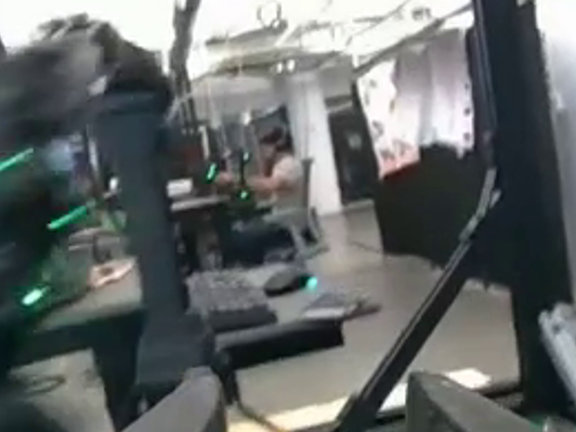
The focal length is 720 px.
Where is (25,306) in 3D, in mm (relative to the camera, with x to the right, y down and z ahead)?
(-136, 47, 363)

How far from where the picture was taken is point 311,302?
1.179m

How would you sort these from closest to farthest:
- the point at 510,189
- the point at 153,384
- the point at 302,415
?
the point at 153,384, the point at 510,189, the point at 302,415

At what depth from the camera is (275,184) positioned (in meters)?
4.808

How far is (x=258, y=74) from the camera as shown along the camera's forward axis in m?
4.784

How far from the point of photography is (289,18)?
15.762ft

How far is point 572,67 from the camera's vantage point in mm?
3902

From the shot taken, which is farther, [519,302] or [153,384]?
[519,302]

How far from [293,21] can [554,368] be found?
4.316 m

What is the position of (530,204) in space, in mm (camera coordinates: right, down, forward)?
(245, -10, 745)

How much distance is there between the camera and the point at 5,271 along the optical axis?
350 mm

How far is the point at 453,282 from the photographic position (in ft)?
2.422

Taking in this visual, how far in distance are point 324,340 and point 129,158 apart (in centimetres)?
53.8

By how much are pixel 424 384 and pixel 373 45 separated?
4.964 m

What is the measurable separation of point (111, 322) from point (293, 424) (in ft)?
1.150

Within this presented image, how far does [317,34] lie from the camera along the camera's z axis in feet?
15.920

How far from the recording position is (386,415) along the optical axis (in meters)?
0.759

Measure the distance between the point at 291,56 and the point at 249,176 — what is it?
32.97 inches

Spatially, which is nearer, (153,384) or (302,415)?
(153,384)

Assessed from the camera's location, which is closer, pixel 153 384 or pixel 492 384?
pixel 153 384

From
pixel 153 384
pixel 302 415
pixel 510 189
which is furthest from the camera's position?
pixel 302 415

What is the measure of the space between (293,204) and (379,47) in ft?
3.894

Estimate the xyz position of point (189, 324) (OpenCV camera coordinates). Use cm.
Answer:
(-9.6, 10.6, 68.7)
